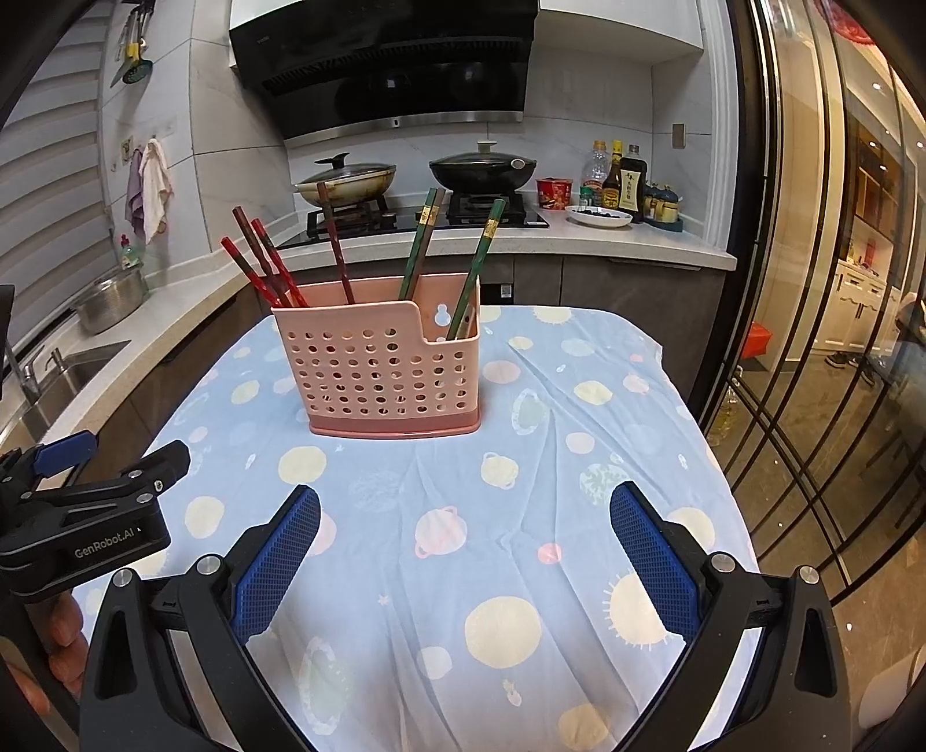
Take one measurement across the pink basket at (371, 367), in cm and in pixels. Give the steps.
Physical span ~ 15.8 cm
Opposite edges: (374, 278), (382, 437)
Span in the image = sqrt((382 - 374)**2 + (437 - 278)**2) = 159 px
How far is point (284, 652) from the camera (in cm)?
17.7
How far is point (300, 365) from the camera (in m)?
0.313
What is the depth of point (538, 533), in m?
0.263
